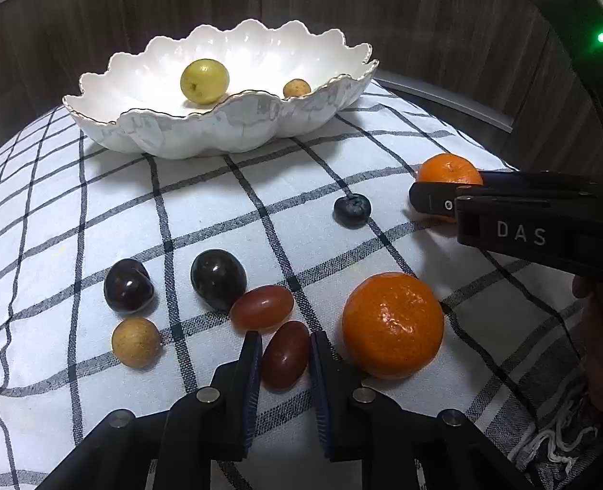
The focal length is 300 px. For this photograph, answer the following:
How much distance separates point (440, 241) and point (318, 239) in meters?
0.079

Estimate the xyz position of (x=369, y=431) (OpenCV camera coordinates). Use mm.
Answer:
(18, 46, 62)

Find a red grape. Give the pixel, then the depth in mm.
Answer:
(286, 363), 106 mm

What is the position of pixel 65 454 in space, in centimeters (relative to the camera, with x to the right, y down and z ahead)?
(-10.8, 9.5, 7.5)

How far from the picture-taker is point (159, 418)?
0.063 m

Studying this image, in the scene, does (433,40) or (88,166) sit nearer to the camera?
(88,166)

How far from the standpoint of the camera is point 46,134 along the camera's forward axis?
0.250 metres

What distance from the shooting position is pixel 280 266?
0.153 m

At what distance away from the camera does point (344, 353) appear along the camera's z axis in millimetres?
124

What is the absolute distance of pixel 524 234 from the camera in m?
0.080

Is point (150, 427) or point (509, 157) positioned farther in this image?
point (509, 157)

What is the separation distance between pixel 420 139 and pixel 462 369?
20.2cm

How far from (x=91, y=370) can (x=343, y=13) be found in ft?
2.143

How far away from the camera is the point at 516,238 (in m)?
0.083

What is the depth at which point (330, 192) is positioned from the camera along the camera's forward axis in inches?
7.62

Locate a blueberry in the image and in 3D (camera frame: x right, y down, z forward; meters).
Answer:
(352, 211), at (0.029, -0.020, 0.167)

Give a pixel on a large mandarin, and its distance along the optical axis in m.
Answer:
(393, 325), 0.102 m

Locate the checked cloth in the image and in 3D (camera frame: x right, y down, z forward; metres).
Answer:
(49, 394), at (-0.126, 0.073, 0.092)

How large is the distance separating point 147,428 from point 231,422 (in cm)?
2.3

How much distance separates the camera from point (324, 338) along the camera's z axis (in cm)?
11.1

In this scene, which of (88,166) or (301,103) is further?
(88,166)
